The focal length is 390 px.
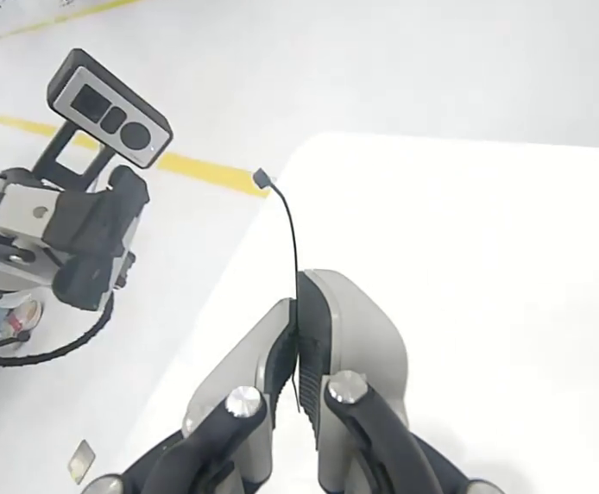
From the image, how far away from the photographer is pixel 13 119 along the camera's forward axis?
12.744ft

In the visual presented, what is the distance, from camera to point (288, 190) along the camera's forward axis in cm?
54.7

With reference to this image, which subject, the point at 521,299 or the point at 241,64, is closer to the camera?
the point at 521,299

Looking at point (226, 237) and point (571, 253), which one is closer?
point (571, 253)

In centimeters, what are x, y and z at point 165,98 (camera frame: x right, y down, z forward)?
(-83.8, -89.8, 250.9)

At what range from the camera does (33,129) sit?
11.415ft

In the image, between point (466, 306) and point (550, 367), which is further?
point (466, 306)

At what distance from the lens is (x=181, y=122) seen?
88.72 inches

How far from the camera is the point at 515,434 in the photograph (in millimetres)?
277

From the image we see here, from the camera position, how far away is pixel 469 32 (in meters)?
1.53

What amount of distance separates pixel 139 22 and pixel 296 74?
7.102 ft

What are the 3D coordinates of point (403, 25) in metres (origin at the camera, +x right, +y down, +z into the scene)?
(0.431, -0.904, 1.738)

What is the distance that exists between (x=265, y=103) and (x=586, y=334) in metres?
1.86

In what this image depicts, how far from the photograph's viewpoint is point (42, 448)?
1572 millimetres

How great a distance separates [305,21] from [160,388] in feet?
7.00

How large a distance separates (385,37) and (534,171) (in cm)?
159.0

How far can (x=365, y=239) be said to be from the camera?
441 millimetres

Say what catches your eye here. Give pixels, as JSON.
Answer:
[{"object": "thin black zip tie", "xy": [291, 231]}]
